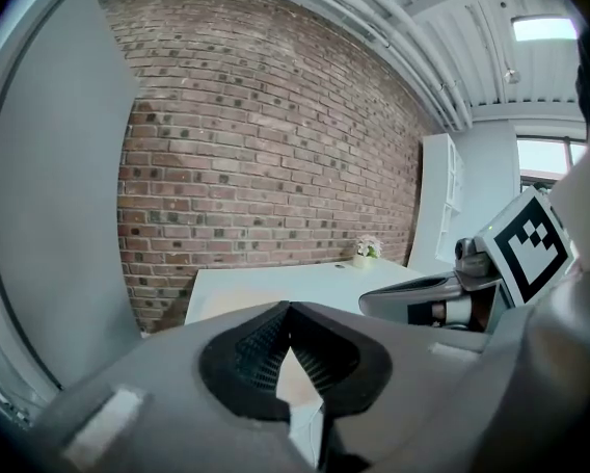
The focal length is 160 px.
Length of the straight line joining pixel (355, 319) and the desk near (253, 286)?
0.572 m
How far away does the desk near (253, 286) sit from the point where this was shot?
0.593 m
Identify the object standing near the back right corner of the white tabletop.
It is a small potted plant with pale flowers and green leaves.
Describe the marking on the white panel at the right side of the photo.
It is a black-and-white square marker with a thick black border and a blocky, checkered pattern inside.
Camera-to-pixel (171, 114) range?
0.421 m
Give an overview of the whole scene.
A wide-angle, distorted view shows a room with a brick wall, a white table and pipes running along a white ceiling. Grey and black gripper parts fill the foreground, and another device with a black-and-white marker is on the right. A white shelving unit and a bright window are in the background on the right.
